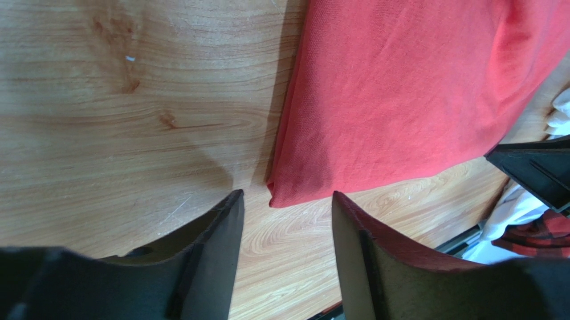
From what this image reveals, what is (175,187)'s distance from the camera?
0.439ft

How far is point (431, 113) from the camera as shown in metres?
0.216

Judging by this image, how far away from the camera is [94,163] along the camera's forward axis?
0.108 metres

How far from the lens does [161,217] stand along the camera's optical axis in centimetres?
13.9

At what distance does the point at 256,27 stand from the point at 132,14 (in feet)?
0.146

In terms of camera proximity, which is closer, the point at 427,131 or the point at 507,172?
the point at 427,131

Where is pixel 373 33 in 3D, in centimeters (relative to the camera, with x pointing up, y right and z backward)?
(6.6, 4.3, -14.6)

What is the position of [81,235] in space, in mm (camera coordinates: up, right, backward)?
(-31, -88, -121)

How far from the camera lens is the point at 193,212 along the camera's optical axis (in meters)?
0.148

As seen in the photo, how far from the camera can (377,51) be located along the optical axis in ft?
0.504

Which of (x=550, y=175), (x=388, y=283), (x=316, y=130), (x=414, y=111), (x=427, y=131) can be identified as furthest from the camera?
(x=550, y=175)

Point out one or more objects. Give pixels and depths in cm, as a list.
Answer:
- red shirt (401, 100): 18.8 cm

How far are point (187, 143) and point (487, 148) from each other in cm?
32.6

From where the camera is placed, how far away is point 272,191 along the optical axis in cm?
16.7

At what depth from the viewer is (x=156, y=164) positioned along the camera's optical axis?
0.123 metres

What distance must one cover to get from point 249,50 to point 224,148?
46 mm

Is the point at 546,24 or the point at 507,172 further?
the point at 507,172

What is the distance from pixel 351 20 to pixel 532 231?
2.076 feet
